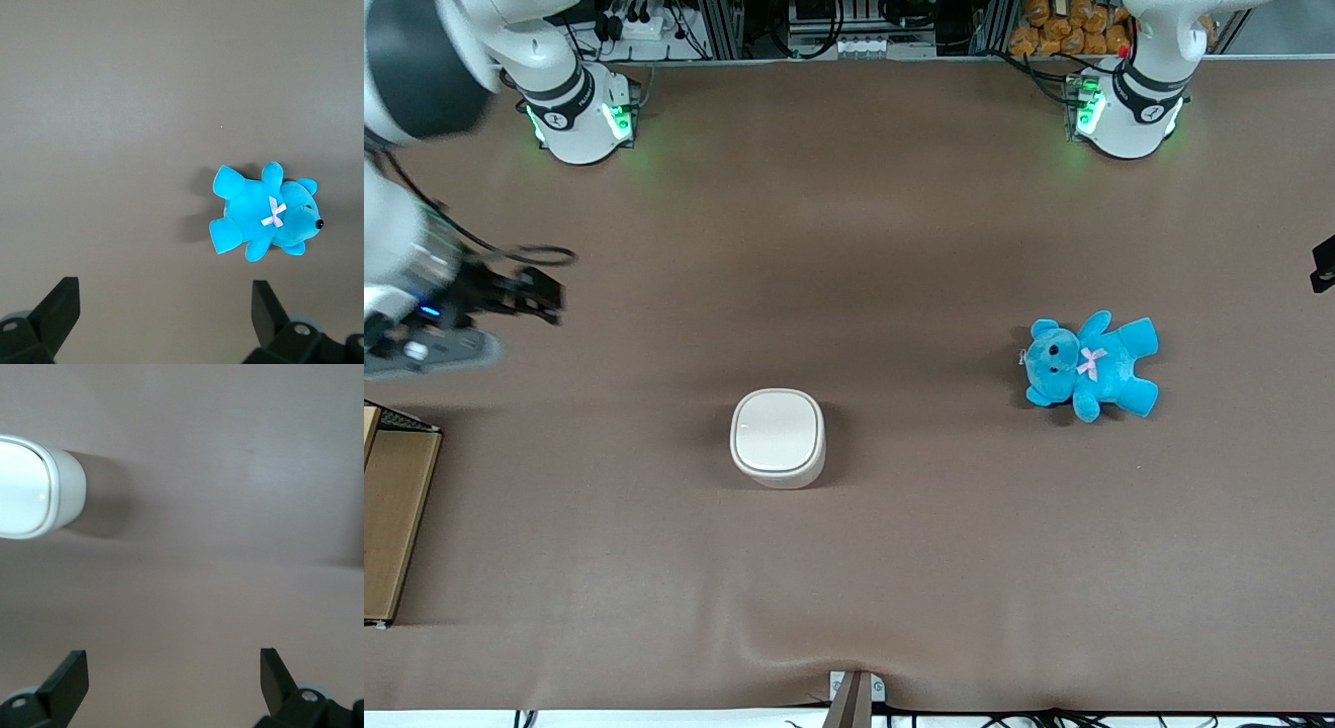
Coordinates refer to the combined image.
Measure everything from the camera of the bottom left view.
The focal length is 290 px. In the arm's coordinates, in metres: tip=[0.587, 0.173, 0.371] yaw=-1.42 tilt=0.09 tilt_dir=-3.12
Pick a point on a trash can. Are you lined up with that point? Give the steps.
Trash can: pixel (13, 485)
Where the gripper would land: (192, 531)
Gap right in the picture ≈ -0.220 m
Gap up in the picture ≈ 0.086 m
Picture right, in the arm's axes = (cos(yaw), sin(yaw)) = (cos(-1.42), sin(-1.42)) = (0.150, -0.989)
Picture up, in the arm's axes = (-sin(yaw), cos(yaw)) = (0.989, 0.150)
Move = gap right · picture right + gap up · picture up = -0.220 · (0.150, -0.989) + 0.086 · (0.989, 0.150) = (0.052, 0.230) m
New position = tip + move = (0.587, 0.173) + (0.052, 0.230) = (0.639, 0.403) m
Length of the move = √(0.052² + 0.230²) = 0.236 m
Lined up (within 0.02 m)? 0.236 ≥ 0.02, so no
